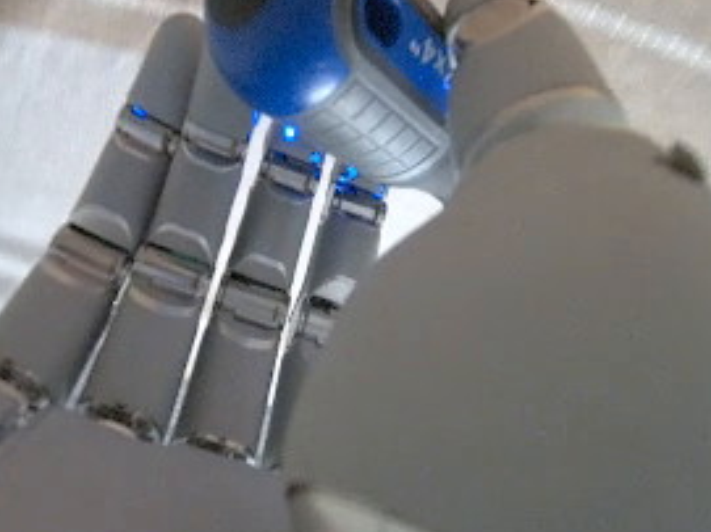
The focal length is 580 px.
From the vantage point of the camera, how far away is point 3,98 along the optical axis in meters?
0.66

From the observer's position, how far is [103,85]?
2.157 feet

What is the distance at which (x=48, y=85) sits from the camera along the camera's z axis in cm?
65.5

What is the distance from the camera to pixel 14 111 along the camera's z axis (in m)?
0.67

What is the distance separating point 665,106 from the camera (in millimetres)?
696
